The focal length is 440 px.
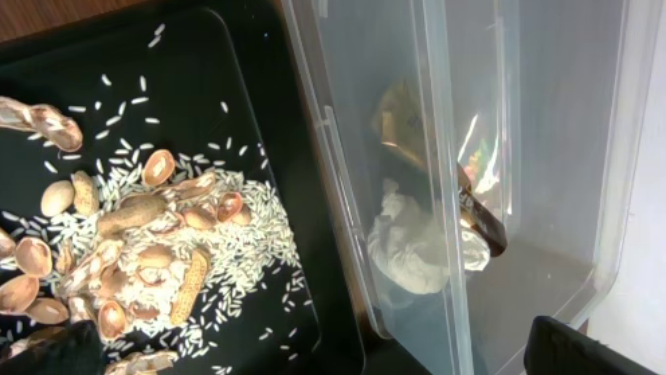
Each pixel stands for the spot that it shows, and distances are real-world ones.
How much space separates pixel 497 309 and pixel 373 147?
18.8 centimetres

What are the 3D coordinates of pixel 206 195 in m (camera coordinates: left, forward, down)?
(0.069, 0.233, 0.004)

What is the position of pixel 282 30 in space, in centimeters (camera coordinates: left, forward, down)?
(2.7, 23.0, -8.3)

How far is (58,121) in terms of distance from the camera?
18.2 centimetres

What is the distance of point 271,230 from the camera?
27.0 cm

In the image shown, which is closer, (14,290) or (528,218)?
(14,290)

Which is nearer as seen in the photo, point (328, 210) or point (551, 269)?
point (328, 210)

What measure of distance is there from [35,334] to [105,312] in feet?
0.10

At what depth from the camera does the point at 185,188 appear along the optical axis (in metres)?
0.23

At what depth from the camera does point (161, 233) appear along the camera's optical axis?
22.2cm

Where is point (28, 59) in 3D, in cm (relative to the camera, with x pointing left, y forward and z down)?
(12.3, 17.1, -5.2)

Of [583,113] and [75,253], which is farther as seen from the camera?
[583,113]

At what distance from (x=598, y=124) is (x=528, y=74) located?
6.5 centimetres

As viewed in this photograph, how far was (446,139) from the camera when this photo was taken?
197mm

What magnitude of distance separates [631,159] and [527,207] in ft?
0.35

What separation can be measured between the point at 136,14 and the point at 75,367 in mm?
159

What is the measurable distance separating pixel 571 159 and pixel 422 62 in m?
0.22

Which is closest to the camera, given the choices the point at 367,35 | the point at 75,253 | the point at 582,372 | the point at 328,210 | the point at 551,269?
the point at 582,372

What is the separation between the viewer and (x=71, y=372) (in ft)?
0.27

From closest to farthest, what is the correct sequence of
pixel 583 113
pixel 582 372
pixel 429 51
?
1. pixel 582 372
2. pixel 429 51
3. pixel 583 113

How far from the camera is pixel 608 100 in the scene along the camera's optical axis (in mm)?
301

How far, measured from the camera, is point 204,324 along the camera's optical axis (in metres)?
0.26

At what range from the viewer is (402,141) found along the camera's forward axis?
0.28 meters
